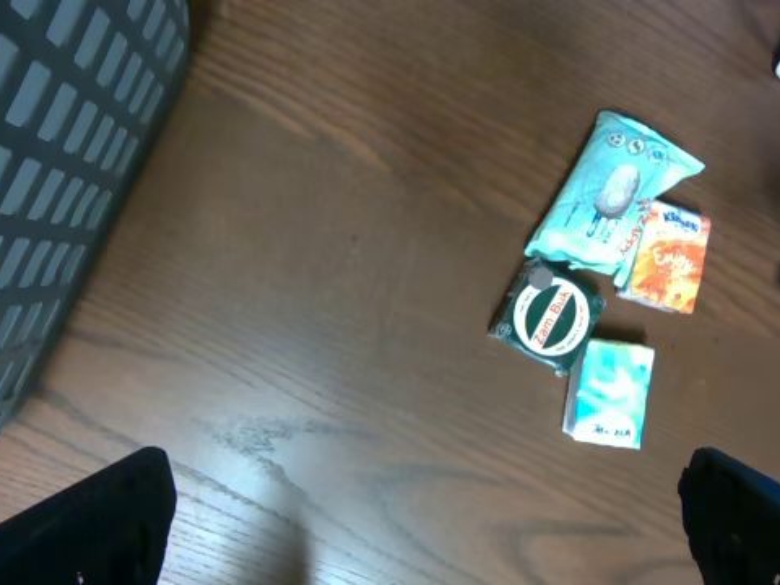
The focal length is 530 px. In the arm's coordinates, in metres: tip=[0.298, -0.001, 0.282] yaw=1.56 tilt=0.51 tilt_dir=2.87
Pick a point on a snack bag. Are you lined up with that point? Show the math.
Snack bag: pixel (663, 285)
Spot straight below the gripper: (364, 354)
Gap right in the image ≈ 0.214 m
Gap up in the image ≈ 0.051 m
Image right, in the arm's axes = (cos(yaw), sin(yaw)) = (cos(1.56), sin(1.56)) = (0.011, 1.000)
Image up, in the arm's axes = (-sin(yaw), cos(yaw)) = (-1.000, 0.011)
Move = gap right · image right + gap up · image up = 0.214 · (0.011, 1.000) + 0.051 · (-1.000, 0.011) = (-0.049, 0.215) m
New position = tip + move = (0.298, -0.001) + (-0.049, 0.215) = (0.249, 0.214) m
Length of the move = √((-0.049)² + 0.215²) = 0.221 m
Lined up (within 0.02 m)? 0.221 ≥ 0.02, so no
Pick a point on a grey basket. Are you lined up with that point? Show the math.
Grey basket: pixel (41, 80)
Spot straight below the gripper: (364, 354)
Gap right in the image ≈ -0.137 m
Gap up in the image ≈ 0.124 m
Image right, in the arm's axes = (cos(yaw), sin(yaw)) = (cos(1.56), sin(1.56)) = (0.011, 1.000)
Image up, in the arm's axes = (-sin(yaw), cos(yaw)) = (-1.000, 0.011)
Move = gap right · image right + gap up · image up = -0.137 · (0.011, 1.000) + 0.124 · (-1.000, 0.011) = (-0.126, -0.136) m
New position = tip + move = (0.298, -0.001) + (-0.126, -0.136) = (0.172, -0.137) m
Length of the move = √((-0.126)² + (-0.136)²) = 0.185 m
Lined up (within 0.02 m)? 0.185 ≥ 0.02, so no
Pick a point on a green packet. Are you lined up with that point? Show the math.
Green packet: pixel (551, 309)
Spot straight below the gripper: (364, 354)
Gap right in the image ≈ 0.133 m
Gap up in the image ≈ 0.033 m
Image right, in the arm's axes = (cos(yaw), sin(yaw)) = (cos(1.56), sin(1.56)) = (0.011, 1.000)
Image up, in the arm's axes = (-sin(yaw), cos(yaw)) = (-1.000, 0.011)
Move = gap right · image right + gap up · image up = 0.133 · (0.011, 1.000) + 0.033 · (-1.000, 0.011) = (-0.032, 0.133) m
New position = tip + move = (0.298, -0.001) + (-0.032, 0.133) = (0.266, 0.132) m
Length of the move = √((-0.032)² + 0.133²) = 0.137 m
Lined up (within 0.02 m)? 0.137 ≥ 0.02, so no
